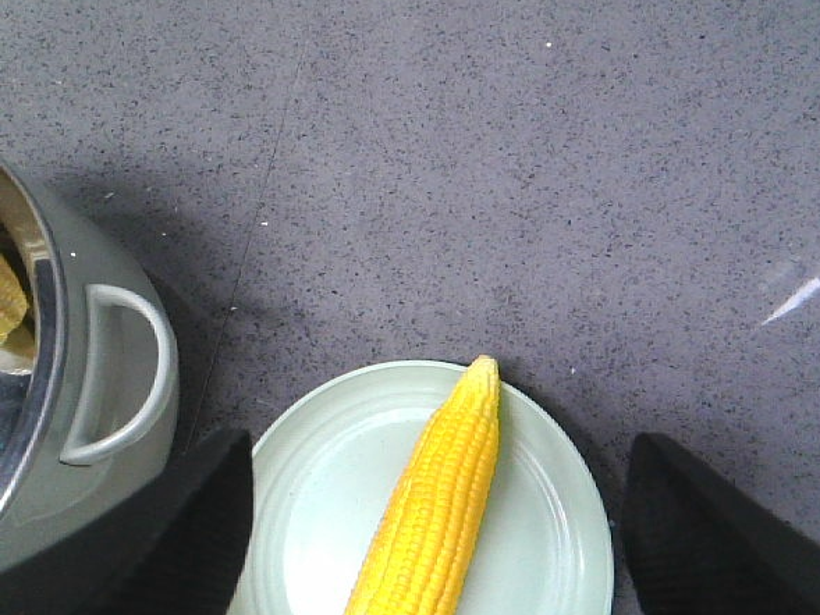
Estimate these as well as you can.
**State the gripper-frame displacement from the fingertips to the white plate.
A) 2 inches to the right, 8 inches down, 7 inches forward
B) 2 inches to the left, 8 inches down, 7 inches forward
C) 2 inches to the left, 8 inches up, 7 inches forward
D) 2 inches to the right, 8 inches up, 7 inches forward**
A

